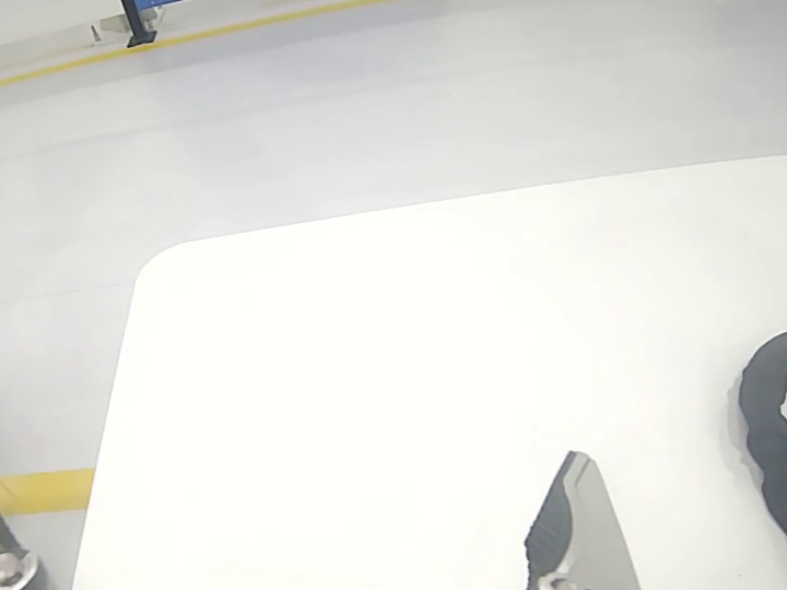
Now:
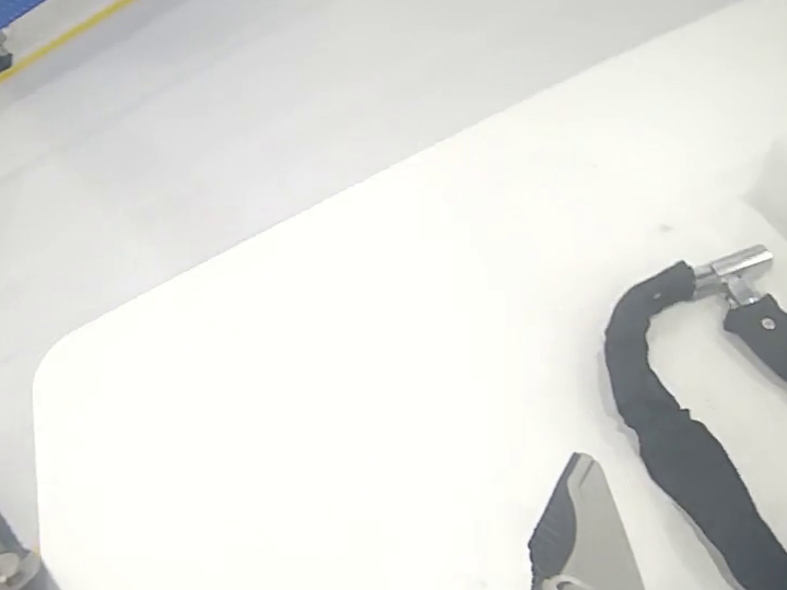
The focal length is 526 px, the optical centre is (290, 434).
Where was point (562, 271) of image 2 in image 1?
[703, 312]
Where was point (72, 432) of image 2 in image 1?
[167, 327]
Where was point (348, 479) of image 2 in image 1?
[451, 438]
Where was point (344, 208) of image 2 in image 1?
[495, 206]
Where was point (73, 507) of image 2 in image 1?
[150, 394]
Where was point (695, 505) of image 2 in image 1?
out of view
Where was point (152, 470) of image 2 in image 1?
[243, 381]
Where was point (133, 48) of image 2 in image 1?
[271, 61]
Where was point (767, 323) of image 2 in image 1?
out of view
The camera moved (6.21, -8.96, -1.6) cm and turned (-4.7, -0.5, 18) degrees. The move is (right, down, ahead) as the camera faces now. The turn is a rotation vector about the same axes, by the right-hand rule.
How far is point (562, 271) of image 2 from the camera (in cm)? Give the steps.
Match in image 1: (703, 312)
Lens distortion: too large to triangulate
Depth ≈ 36.9 cm
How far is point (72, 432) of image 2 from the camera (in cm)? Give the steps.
Match in image 1: (167, 327)
Lens distortion: small
Without the rotation = (167, 327) rotated by (4.7, 0.5, -18) degrees = (136, 326)
Parallax in y = 326 - 432 = -106 px
Pixels from centre = 326 - 434 = -108 px
Depth = (focal length * move down - pixels from centre * move ahead) / parallax = (526 * (-8.96) - (-108) * (-1.6)) / (-106) = (-4712.96 - 172.8) / (-106) = -4885.76 / (-106) = 46.1 cm
